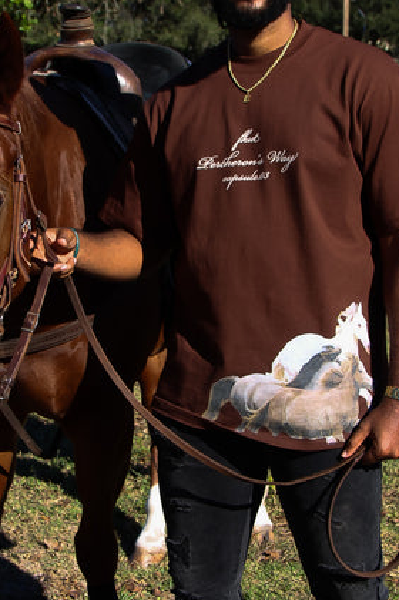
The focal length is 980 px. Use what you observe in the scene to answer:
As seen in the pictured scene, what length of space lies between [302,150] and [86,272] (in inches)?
28.7

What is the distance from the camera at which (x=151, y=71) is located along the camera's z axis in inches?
198

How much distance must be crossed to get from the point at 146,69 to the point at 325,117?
2777 millimetres

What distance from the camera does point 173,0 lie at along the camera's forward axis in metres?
49.9

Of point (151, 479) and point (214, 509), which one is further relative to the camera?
point (151, 479)

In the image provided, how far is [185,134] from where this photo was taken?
8.53 ft

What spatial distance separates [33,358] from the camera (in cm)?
304

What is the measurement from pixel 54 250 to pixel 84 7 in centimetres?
185

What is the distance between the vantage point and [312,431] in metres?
2.47

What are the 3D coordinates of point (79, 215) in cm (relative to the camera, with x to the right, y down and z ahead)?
(-39, -27, 314)

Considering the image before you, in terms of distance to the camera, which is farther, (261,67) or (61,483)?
(61,483)

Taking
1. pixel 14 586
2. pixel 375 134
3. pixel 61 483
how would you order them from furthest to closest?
pixel 61 483 > pixel 14 586 > pixel 375 134

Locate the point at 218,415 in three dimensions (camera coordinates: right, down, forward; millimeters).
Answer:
(50, 301, 2558)

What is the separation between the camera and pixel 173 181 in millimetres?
2654

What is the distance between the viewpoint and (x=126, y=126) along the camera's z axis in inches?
139

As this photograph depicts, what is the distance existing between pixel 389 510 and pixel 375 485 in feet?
7.80

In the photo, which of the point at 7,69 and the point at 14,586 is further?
the point at 14,586

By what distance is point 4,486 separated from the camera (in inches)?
131

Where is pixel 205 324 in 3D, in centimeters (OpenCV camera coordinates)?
(2, 6, 259)

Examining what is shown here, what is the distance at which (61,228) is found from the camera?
2669mm

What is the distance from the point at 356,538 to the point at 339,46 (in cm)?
124

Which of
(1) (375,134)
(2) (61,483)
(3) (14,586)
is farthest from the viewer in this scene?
(2) (61,483)

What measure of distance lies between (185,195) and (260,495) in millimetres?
857
